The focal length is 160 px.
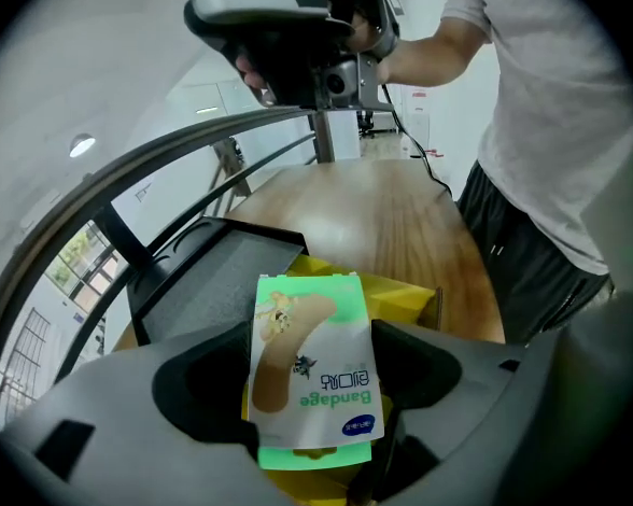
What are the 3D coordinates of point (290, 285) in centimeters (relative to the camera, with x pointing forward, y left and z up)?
(11.1, 1.8, -2.3)

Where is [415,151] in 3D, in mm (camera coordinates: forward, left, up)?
(1967, -1484, 1501)

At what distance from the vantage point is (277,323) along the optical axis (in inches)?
3.90

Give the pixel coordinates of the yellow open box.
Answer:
[402,295]

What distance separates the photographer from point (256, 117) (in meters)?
0.505

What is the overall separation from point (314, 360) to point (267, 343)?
31mm

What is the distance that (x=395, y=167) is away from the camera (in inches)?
18.08

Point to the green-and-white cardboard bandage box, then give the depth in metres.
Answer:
(312, 359), 0.090 metres

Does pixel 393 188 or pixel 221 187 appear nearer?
pixel 393 188

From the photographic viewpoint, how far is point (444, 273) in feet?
0.643

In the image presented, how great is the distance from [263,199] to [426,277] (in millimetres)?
471

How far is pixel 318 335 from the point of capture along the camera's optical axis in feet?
0.323

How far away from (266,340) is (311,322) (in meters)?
0.031

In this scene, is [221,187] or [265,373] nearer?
[265,373]

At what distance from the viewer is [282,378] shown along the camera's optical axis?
8.2cm

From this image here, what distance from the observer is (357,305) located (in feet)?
0.350

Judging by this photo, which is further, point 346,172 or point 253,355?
point 346,172

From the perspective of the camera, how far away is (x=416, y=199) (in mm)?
321
